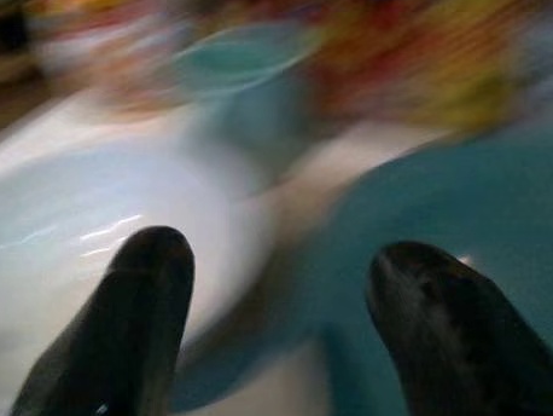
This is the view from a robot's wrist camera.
(1) What is the true 3D distance from the spot at (77,61) to the white bowl located at (40,263), in centimetres? Just the number.
Solution: 20.7
(2) How far is the white bowl located at (40,263) from where the picture was taken, in centimetres? Just the number.
Solution: 25.0
(3) distance camera the spot at (131,58)
Report lengths in centimetres. Just the number.
Solution: 38.9
(4) which of the spot at (271,78) and the spot at (77,61) does the camera see from farther away
Solution: spot at (77,61)
(5) Where along the depth axis is the spot at (353,57), counting from the camera, in centimetres? Just the number.
Solution: 32.4
(6) how far is the spot at (131,58) from the spot at (353,57) in real life
Report lengths in centimetres. Just the number.
Solution: 18.0
(7) How far into the scene is the spot at (138,369), counting from the camera, in centimetres? Just the number.
Solution: 6.1
